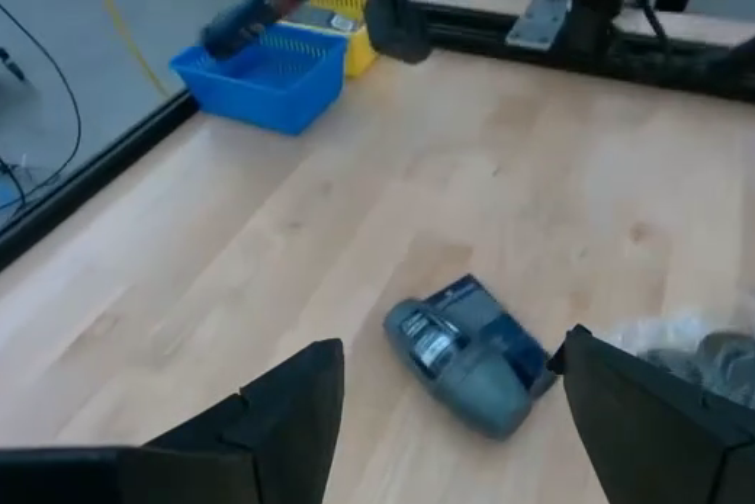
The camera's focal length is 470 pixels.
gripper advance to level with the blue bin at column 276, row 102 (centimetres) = 36.8
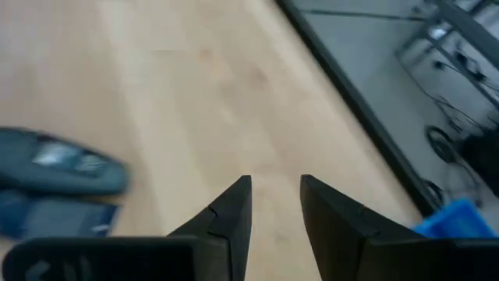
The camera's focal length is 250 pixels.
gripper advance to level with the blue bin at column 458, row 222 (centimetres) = 13.2
